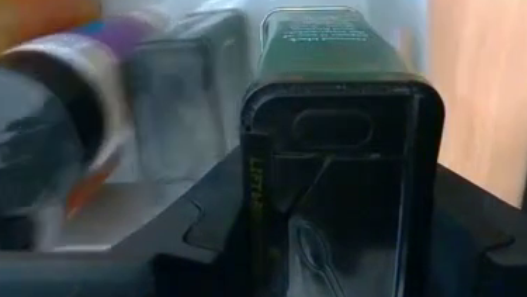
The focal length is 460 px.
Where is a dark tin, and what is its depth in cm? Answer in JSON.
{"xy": [342, 114], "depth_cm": 7.1}
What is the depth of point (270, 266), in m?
0.077
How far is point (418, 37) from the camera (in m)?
0.146
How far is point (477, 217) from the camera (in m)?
0.065
